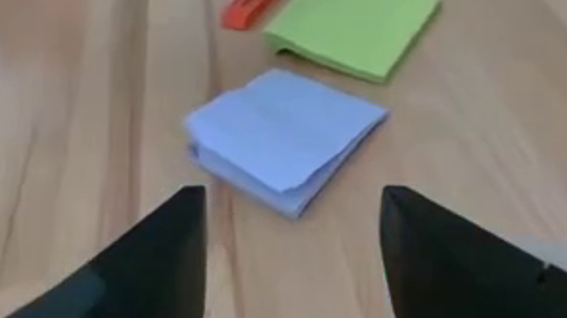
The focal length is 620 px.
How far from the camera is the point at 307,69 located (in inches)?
13.85

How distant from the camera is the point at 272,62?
14.30 inches

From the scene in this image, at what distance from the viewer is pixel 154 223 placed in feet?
0.29

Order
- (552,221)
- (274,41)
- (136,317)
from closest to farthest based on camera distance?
(136,317), (552,221), (274,41)

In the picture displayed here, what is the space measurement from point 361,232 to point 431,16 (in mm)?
147

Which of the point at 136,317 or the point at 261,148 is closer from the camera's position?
the point at 136,317

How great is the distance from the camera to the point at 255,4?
1.288ft

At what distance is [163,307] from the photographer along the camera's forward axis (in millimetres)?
72

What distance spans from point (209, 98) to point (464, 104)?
0.14 meters

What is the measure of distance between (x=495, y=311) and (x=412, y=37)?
28.6 cm

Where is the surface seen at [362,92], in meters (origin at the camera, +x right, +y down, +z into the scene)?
(0.041, -0.036, 0.331)

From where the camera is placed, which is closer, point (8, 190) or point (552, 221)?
point (552, 221)

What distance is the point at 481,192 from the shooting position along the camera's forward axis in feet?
0.91

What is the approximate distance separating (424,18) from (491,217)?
0.431 feet

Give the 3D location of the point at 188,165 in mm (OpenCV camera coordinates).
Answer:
(-50, 3, 323)

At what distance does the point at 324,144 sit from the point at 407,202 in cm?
19.9

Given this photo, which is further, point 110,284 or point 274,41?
point 274,41

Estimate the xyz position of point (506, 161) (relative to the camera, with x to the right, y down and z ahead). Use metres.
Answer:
(0.098, 0.000, 0.284)

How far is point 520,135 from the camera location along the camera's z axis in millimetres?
293

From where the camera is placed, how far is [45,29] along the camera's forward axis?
1.447 feet

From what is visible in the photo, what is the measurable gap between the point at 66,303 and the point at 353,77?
28.9cm

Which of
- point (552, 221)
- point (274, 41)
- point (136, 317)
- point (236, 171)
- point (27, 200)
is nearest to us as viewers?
point (136, 317)

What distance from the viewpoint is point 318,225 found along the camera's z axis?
28.3 cm
